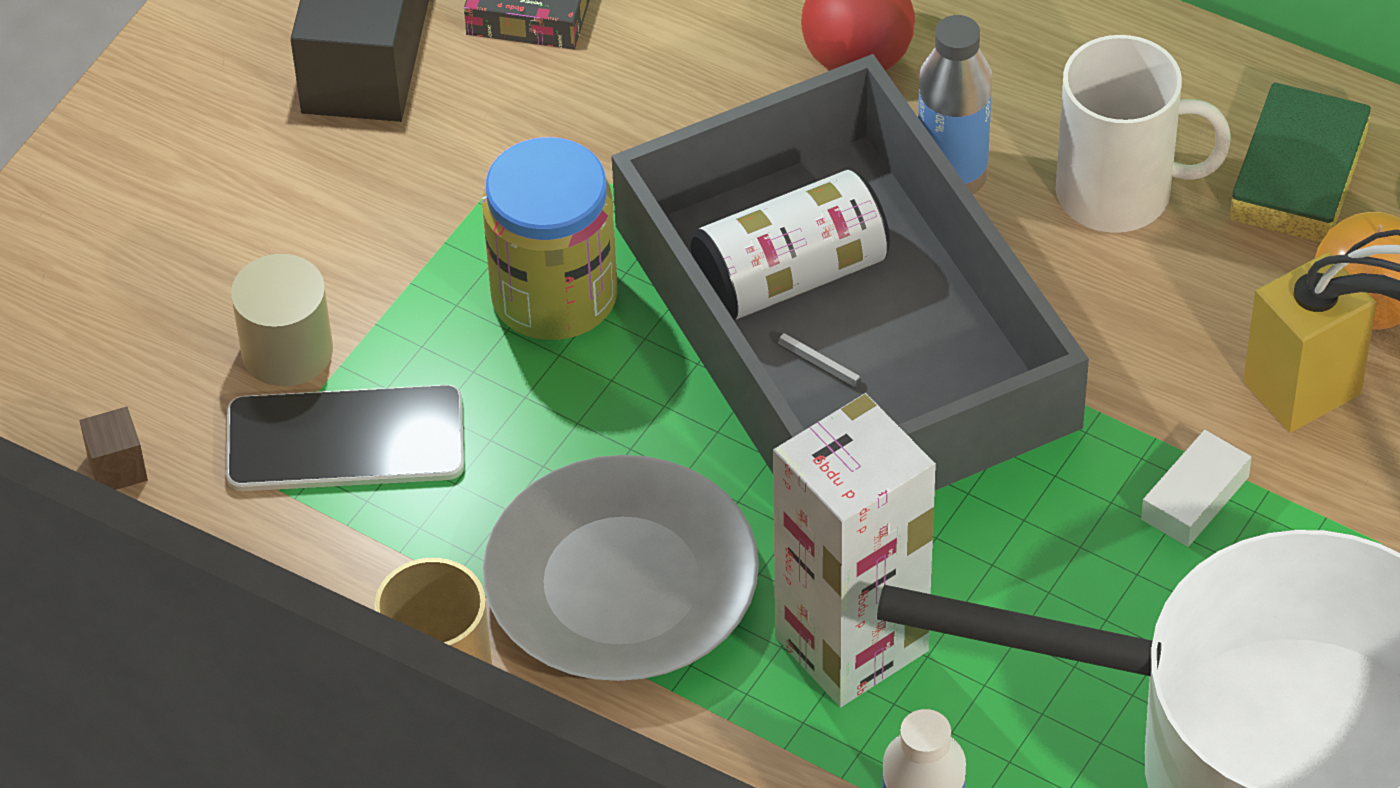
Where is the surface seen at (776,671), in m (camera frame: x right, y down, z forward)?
(0.049, 0.177, 2.706)

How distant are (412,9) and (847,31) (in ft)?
1.013

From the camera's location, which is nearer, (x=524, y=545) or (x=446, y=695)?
(x=446, y=695)

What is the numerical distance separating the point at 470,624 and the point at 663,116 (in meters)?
0.487

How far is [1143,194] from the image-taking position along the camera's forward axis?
2.895m

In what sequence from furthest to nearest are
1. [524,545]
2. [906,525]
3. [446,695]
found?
[524,545], [906,525], [446,695]

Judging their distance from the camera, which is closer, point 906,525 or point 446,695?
point 446,695

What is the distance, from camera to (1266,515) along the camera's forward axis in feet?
9.097

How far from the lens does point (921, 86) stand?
2876 mm

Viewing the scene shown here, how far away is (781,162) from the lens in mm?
2952

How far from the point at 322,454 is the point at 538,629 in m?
0.206

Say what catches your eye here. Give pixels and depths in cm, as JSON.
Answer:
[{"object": "mug", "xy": [1125, 133], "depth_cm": 284.0}, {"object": "block", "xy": [1196, 488], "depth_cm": 275.9}]

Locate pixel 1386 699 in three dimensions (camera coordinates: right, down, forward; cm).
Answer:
(43.3, 19.3, 267.9)

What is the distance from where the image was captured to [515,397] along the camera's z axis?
2845 mm

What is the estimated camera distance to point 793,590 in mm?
2653

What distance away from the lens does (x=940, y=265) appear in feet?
9.524

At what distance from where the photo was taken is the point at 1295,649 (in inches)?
106.44

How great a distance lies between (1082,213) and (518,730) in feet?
3.214
